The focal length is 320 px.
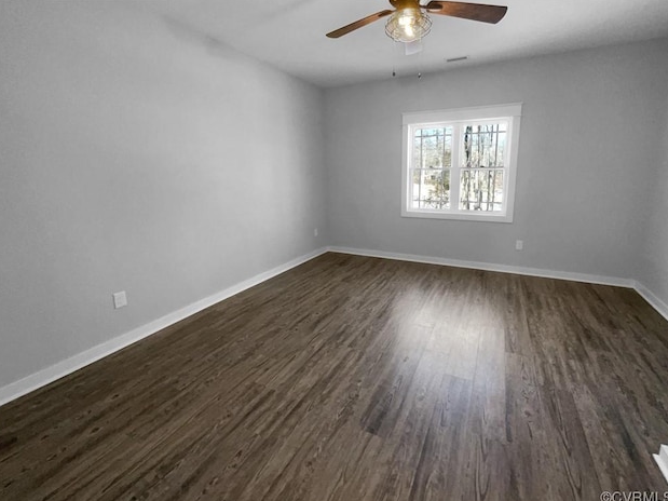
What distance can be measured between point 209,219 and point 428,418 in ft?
9.20

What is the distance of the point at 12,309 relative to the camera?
2.03 metres

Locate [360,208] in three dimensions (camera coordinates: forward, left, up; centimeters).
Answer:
(542, -45, 70)

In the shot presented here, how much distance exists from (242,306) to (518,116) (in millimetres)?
4103

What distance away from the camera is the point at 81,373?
2.33 meters

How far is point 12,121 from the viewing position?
198cm

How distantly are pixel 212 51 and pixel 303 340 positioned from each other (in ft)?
9.88

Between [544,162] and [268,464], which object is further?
[544,162]

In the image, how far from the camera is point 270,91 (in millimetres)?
4148

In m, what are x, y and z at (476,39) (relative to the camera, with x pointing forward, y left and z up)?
(3.37, -1.47, 2.18)

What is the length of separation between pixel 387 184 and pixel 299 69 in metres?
2.06

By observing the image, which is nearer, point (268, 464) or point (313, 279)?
point (268, 464)

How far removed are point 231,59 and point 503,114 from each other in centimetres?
338

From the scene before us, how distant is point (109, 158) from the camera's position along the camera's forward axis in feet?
8.21

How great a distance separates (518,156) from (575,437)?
3519 mm

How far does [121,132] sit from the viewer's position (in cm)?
257

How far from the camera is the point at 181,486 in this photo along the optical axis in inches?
57.3

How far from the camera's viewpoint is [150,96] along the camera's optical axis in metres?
2.77

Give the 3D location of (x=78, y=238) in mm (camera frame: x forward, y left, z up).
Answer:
(2351, 1888, 91)

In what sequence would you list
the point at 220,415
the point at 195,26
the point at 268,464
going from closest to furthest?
the point at 268,464, the point at 220,415, the point at 195,26

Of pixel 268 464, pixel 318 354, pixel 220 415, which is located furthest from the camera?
pixel 318 354

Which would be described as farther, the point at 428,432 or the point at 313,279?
the point at 313,279

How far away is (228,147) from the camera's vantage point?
3613mm
